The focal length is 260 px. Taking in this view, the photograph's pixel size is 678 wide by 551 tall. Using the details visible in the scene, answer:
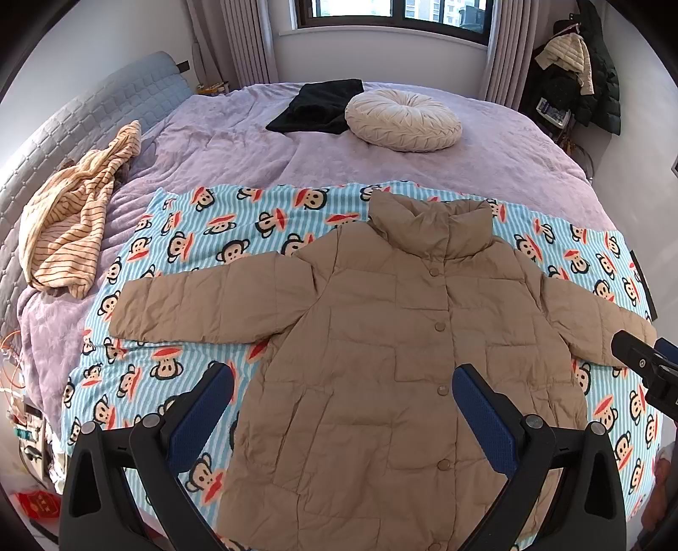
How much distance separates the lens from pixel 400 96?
2.250 ft

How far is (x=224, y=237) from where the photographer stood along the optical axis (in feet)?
1.666

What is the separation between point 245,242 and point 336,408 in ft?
1.231

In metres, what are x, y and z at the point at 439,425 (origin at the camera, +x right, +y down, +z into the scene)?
(0.126, 0.174, 0.288)

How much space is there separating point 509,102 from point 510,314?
1.683m

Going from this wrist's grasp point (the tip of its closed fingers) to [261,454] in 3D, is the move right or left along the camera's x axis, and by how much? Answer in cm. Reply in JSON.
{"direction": "left", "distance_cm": 10.6}

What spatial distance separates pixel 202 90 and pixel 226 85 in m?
0.188

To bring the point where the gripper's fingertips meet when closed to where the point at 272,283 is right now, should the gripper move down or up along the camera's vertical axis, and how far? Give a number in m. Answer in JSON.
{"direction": "up", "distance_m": 0.045}

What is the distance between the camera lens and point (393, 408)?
307 mm

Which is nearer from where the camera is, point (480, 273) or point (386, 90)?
point (480, 273)

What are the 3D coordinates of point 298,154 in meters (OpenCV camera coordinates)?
(-0.122, -0.384, 0.671)

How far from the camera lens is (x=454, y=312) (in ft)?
1.289

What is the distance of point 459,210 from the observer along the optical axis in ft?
1.525

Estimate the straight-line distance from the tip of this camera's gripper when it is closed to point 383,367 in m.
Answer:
0.238

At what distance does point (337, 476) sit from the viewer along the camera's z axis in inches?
10.50

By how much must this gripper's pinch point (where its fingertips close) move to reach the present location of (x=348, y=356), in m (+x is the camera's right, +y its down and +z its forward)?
(0.011, 0.059, 0.232)

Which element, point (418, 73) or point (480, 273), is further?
point (418, 73)

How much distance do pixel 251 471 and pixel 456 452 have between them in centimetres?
27.0

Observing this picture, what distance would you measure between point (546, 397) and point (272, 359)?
437 millimetres

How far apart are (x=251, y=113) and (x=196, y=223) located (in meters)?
0.743

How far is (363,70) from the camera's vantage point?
51.77 inches

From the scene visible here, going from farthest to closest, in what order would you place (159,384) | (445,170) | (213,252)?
1. (445,170)
2. (213,252)
3. (159,384)

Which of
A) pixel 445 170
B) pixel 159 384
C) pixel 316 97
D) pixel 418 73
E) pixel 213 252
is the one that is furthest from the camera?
pixel 418 73

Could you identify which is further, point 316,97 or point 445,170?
point 316,97

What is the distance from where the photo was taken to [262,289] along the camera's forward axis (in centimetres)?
42.4

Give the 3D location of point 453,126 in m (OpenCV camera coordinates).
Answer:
(0.330, -0.480, 0.611)

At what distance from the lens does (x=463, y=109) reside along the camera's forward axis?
86.7cm
